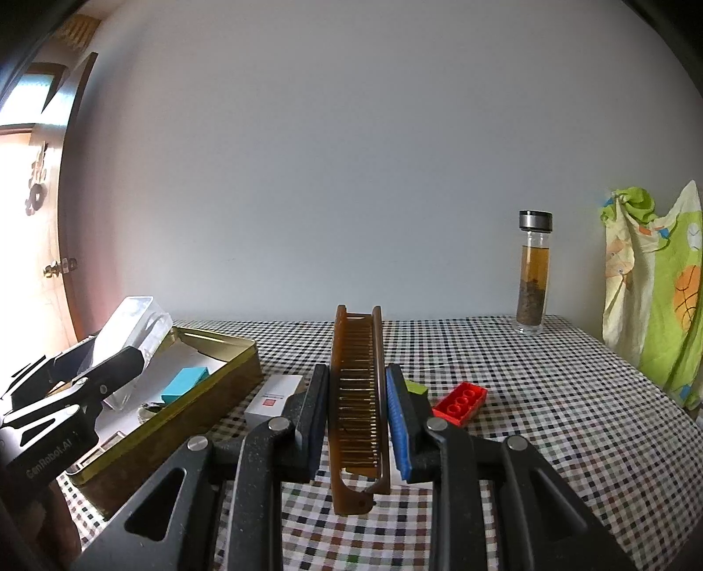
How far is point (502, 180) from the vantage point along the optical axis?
1.421 feet

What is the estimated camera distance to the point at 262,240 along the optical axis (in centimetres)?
52.6

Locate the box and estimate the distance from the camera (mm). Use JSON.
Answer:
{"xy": [132, 325], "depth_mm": 130}

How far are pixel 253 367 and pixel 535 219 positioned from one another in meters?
0.48

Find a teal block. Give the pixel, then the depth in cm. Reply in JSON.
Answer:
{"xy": [185, 382], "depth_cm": 25.1}

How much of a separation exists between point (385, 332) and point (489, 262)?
248 mm

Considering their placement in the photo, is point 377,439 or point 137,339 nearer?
point 377,439

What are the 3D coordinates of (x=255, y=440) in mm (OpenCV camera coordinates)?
(-29, 40, 66)

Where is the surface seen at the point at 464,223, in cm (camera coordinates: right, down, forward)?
(20.9, -15.0, 46.8)

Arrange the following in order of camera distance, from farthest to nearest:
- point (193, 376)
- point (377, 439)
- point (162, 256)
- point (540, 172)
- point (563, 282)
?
point (162, 256), point (563, 282), point (540, 172), point (193, 376), point (377, 439)

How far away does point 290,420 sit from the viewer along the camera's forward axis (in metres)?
0.08

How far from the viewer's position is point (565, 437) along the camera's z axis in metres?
0.18

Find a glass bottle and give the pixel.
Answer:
(533, 272)

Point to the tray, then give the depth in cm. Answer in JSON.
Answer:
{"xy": [211, 391], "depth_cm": 23.9}

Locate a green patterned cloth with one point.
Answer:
[655, 281]

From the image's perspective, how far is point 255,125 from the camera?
0.46 m

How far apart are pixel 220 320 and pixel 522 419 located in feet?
2.03

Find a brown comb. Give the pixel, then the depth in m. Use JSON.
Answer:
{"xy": [358, 395], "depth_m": 0.109}

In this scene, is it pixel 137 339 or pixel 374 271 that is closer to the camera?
pixel 137 339

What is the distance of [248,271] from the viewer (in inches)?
21.56

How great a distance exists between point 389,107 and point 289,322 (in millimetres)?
486

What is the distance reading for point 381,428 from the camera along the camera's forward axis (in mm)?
99

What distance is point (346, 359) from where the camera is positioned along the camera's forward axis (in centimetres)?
12.1
